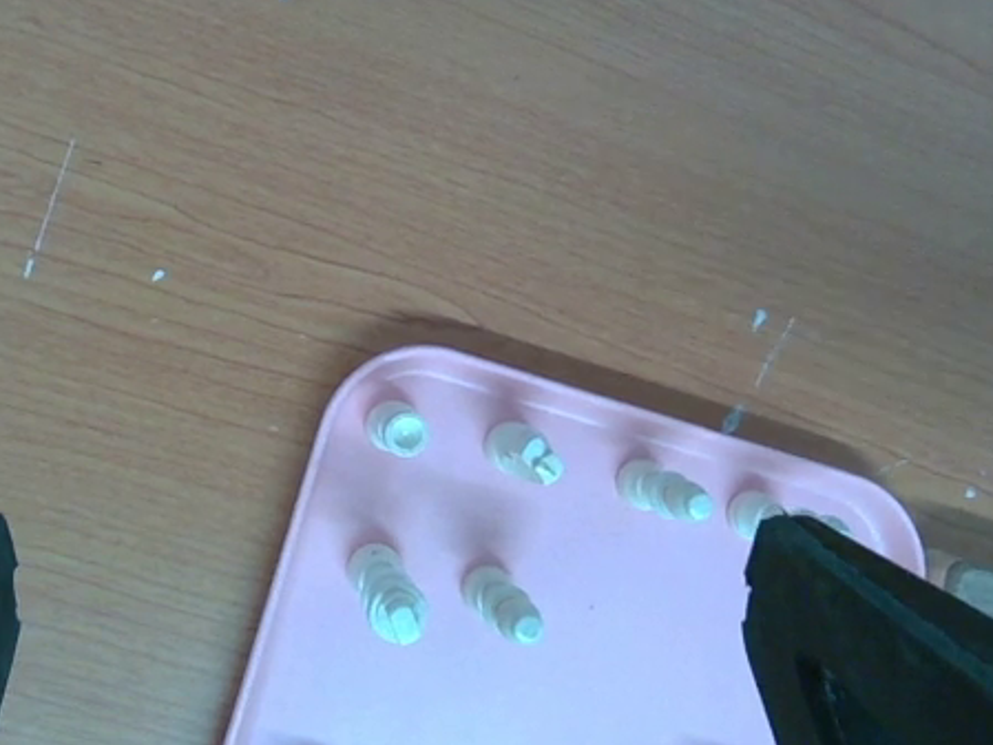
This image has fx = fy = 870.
Q1. Report the pink tray seen at (633, 690)'s offset above or below the gripper's aim line in the gripper's own frame. In millimetres, please.
A1. down 183 millimetres

Q2. How far must I translate sideways so my jaws align with the pink tray seen at (633, 690) (millimetres)?
A2. right 85 millimetres

Q3. How far ahead of the fingertips is the pink tray seen at (633, 690), measured along the gripper's pointing direction (millimetres)?
A3. 131 millimetres

